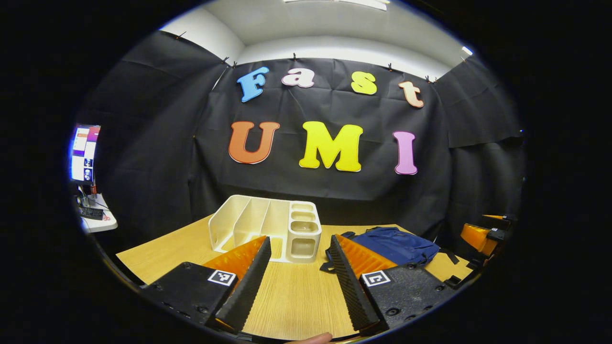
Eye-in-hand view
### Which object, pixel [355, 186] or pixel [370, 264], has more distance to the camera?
pixel [355, 186]

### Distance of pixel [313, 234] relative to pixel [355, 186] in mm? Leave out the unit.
484

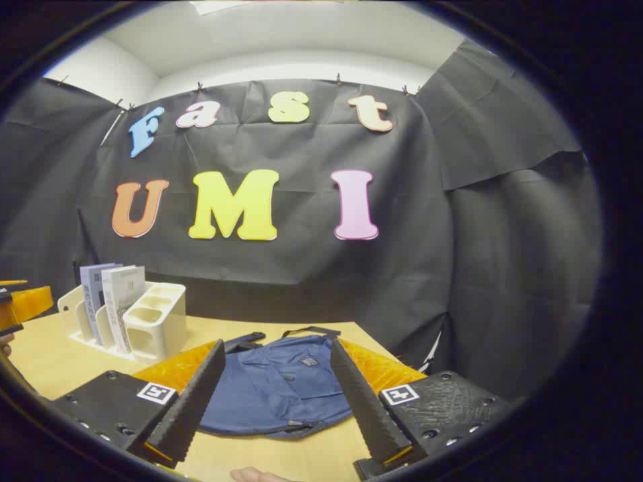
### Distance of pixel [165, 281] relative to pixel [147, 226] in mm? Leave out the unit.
277

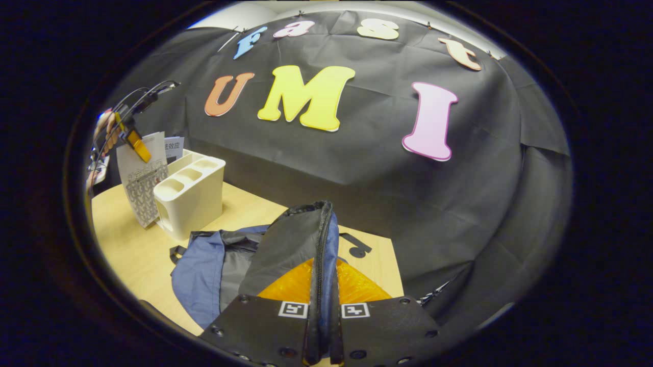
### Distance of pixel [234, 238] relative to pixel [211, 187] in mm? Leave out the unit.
181

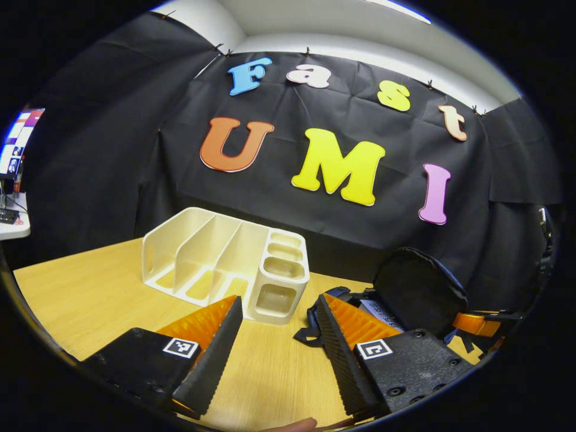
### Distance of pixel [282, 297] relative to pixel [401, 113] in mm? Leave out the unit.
972

